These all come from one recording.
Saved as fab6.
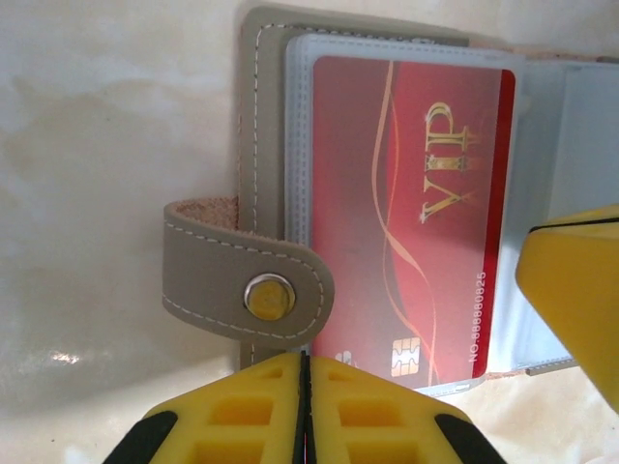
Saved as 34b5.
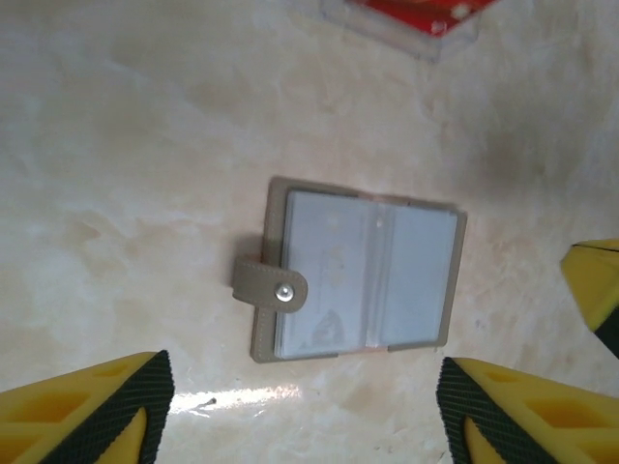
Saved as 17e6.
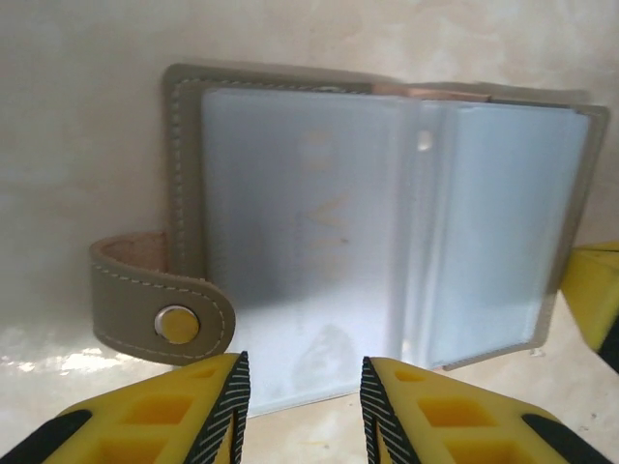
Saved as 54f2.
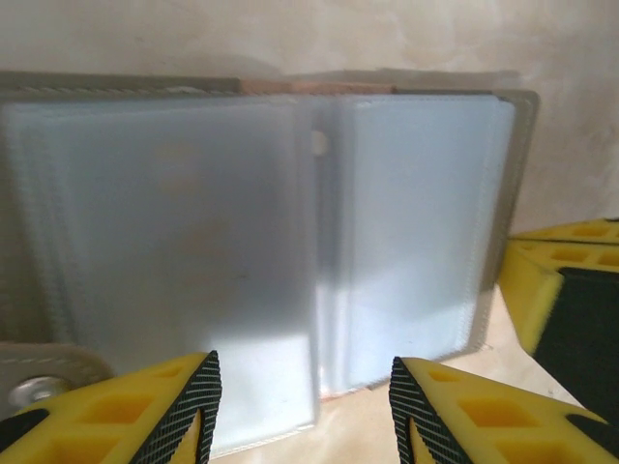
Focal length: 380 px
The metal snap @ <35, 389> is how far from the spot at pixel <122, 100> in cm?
6.4
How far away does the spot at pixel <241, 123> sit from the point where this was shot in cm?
9.7
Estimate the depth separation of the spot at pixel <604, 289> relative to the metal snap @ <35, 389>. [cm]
2.7
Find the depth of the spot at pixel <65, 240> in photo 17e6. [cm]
9.5
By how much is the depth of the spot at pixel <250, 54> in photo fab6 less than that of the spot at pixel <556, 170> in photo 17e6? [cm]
6.8
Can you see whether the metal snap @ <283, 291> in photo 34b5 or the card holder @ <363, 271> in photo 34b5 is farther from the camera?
card holder
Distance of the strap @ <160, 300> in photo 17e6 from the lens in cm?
8.7
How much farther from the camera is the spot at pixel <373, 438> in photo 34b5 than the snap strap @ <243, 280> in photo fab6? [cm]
19.6
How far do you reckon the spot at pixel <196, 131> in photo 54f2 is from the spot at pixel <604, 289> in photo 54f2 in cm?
11.8
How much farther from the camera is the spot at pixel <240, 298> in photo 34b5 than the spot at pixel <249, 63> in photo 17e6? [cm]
9.4
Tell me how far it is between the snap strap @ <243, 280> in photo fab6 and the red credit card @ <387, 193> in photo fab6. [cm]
4.2
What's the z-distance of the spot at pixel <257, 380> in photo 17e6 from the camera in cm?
12.1
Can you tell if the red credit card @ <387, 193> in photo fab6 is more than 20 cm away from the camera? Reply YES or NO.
NO.
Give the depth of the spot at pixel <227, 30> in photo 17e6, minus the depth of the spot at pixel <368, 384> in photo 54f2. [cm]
-4.0
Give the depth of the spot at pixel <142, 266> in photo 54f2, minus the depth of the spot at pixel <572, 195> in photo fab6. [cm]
-2.4
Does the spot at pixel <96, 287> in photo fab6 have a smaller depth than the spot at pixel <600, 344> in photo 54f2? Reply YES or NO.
YES.
